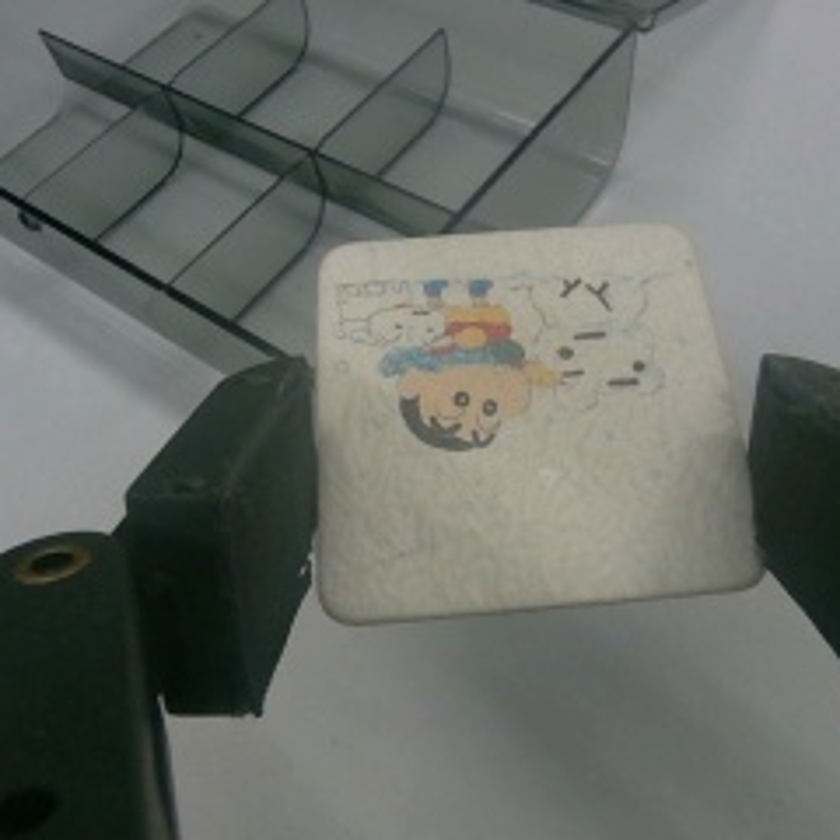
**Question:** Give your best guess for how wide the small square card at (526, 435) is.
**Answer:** about 5.2cm

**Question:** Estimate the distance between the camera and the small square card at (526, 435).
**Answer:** about 9.5cm

